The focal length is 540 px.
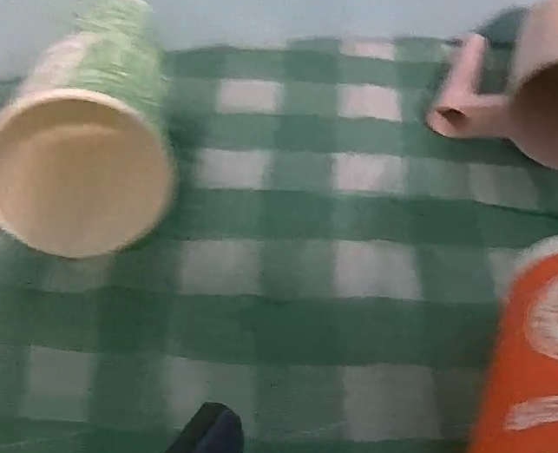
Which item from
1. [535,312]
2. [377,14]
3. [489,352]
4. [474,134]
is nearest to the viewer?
[535,312]

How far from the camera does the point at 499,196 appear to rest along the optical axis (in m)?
0.253

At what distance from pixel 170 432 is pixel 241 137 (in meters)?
0.153

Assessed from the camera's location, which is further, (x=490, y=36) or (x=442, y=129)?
(x=490, y=36)

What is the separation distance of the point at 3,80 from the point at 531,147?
1.134ft

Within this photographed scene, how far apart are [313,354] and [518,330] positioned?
0.274ft

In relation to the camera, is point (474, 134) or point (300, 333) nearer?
point (300, 333)

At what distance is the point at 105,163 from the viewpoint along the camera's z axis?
235mm

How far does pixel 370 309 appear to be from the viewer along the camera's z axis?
21.9 cm

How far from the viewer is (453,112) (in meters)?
0.273

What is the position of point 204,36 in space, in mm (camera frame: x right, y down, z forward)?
(-54, -120, 331)

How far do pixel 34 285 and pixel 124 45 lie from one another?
0.370 ft

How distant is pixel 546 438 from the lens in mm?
113

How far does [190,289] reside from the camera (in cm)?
22.8

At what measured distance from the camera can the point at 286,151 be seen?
0.274 metres

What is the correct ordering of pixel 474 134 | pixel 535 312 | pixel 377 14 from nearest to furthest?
pixel 535 312, pixel 474 134, pixel 377 14

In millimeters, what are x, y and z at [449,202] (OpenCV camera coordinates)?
(83, -12, 252)

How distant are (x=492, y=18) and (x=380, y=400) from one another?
265 millimetres

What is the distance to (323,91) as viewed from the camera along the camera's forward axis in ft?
0.995

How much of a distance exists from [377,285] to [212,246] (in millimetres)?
76

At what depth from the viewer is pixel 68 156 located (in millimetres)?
234

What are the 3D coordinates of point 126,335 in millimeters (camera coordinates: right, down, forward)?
(-66, 43, 216)
